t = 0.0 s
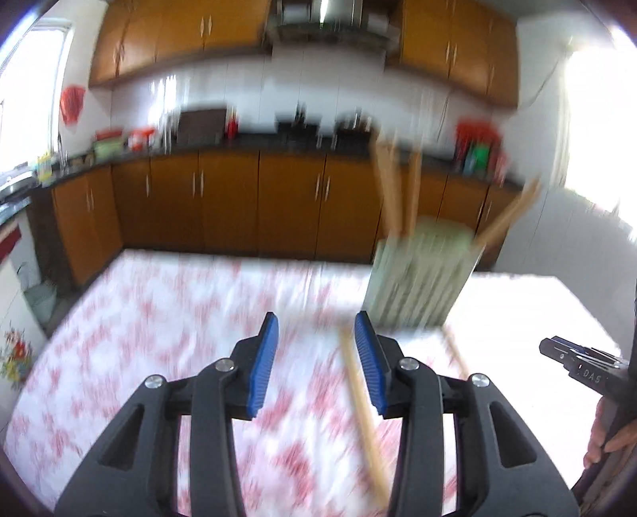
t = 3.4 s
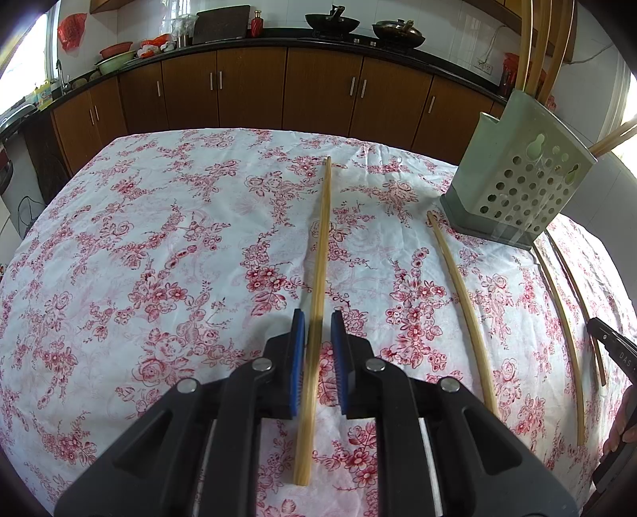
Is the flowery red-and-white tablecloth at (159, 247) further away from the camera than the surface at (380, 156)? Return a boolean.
false

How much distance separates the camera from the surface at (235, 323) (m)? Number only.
0.12

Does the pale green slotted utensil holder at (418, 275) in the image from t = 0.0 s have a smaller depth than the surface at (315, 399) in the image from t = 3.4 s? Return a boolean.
false

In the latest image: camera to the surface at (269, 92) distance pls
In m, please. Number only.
1.04

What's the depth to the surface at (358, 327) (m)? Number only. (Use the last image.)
0.13

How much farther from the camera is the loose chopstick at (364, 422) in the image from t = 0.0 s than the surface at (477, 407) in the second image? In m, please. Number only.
0.15

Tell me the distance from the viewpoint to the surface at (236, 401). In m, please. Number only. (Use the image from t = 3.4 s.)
0.06

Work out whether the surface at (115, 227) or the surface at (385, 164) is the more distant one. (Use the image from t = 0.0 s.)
surface at (115, 227)

